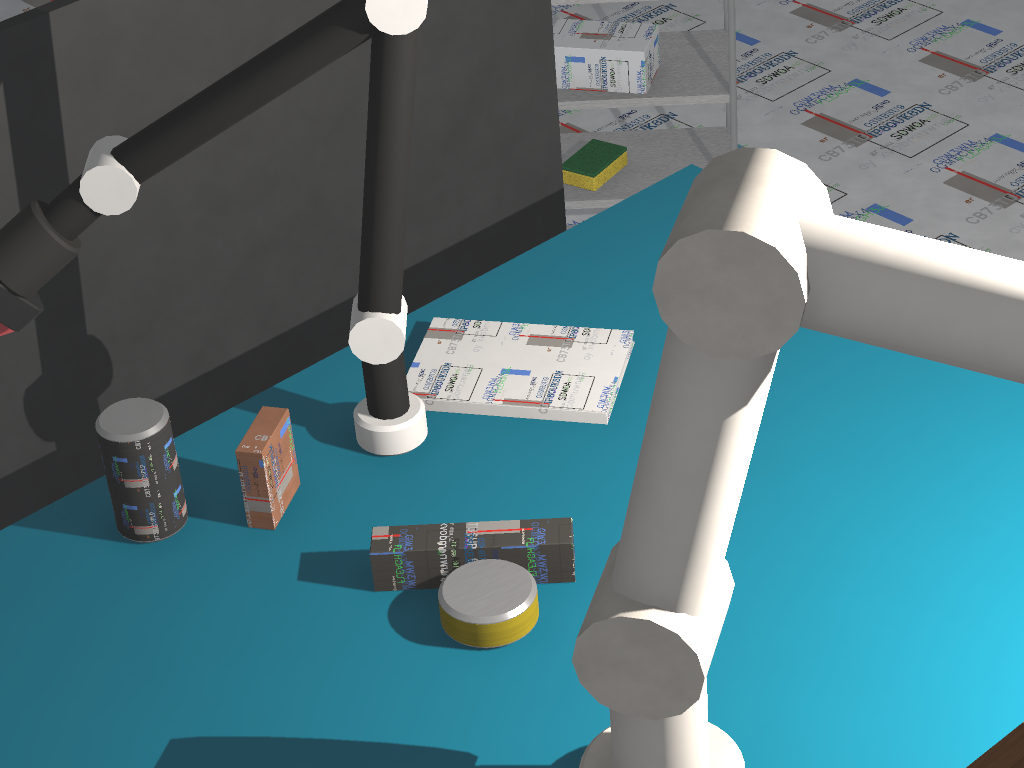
[INFO] distance from the book at <520, 369> to the spot at <445, 575>: 1.1 ft
[INFO] deeper of the can at <488, 603> and the book at <520, 369>: the book
[INFO] distance from camera to the box at <468, 543>: 6.5 ft
[INFO] nearer of the spot at <942, 313> and the spot at <499, 637>: the spot at <942, 313>
[INFO] the spot at <732, 765> depth (from camera): 5.8 ft
